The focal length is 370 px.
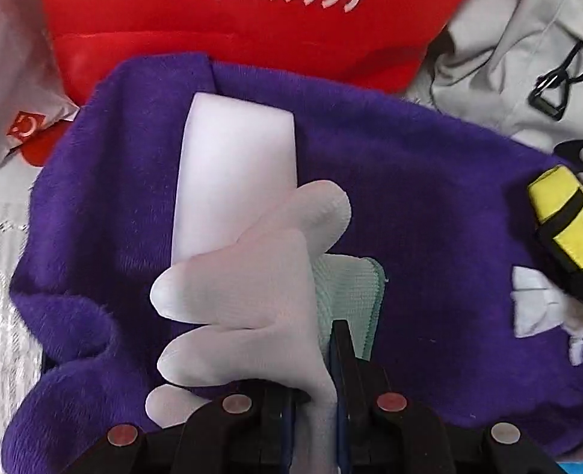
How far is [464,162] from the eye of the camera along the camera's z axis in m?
0.229

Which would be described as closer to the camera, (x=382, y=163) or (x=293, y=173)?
(x=293, y=173)

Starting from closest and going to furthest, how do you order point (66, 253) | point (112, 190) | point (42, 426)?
point (42, 426) < point (66, 253) < point (112, 190)

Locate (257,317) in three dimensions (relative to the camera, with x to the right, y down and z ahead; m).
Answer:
(-0.009, 0.022, 0.101)

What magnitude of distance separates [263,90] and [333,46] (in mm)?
47

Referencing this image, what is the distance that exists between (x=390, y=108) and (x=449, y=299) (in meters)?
0.115

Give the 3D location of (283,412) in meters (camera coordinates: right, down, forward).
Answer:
(-0.002, 0.040, 0.078)

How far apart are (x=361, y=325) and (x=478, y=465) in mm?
75

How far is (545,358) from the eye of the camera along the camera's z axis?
18.9 centimetres

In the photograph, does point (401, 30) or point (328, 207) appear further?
point (401, 30)

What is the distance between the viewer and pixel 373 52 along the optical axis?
19.2 cm

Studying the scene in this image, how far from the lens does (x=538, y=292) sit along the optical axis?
19.7cm

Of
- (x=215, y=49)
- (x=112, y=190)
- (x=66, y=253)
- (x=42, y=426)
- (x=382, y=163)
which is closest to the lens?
(x=42, y=426)

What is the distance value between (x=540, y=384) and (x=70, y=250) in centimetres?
26.0

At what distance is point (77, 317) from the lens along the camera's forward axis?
10.9 cm

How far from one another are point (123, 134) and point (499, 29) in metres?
0.239

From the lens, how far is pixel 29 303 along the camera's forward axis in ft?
0.348

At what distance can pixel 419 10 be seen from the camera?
0.546ft

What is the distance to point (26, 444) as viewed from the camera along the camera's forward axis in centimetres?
8.3

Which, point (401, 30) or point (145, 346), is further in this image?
point (401, 30)

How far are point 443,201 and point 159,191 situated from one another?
0.167 metres

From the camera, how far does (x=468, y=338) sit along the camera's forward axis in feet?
0.606

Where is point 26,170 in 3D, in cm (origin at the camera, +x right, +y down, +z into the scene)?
(-14.7, -3.6, 16.3)
